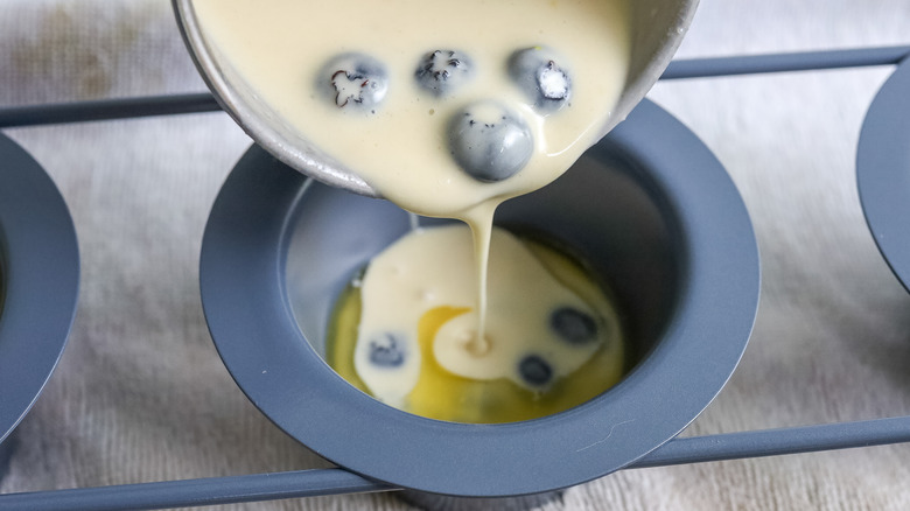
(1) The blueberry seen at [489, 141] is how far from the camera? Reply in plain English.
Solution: About 25.2 cm from the camera.
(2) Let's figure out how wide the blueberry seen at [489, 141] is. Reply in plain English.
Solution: About 1.5 cm, judging by the image.
